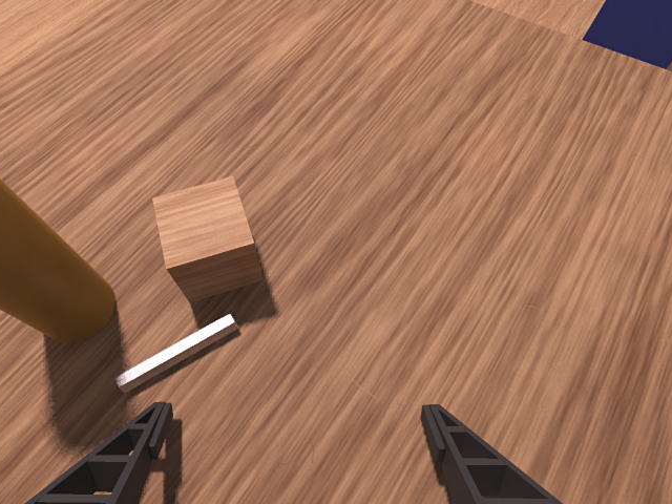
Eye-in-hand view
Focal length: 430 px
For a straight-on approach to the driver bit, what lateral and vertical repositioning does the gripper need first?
Roughly 0.045 m to the left and 0.013 m up.
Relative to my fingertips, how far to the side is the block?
For the block: 0.032 m to the left.
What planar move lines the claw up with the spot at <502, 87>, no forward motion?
Shift it 0.108 m to the right and 0.102 m up.
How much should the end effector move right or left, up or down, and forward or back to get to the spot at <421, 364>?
Roughly 0.047 m to the right, 0.008 m up and 0.015 m forward.
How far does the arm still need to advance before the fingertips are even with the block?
0.025 m.
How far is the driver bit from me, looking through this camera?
It's about 0.159 m away.
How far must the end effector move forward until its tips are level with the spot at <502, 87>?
Close to 0.127 m.
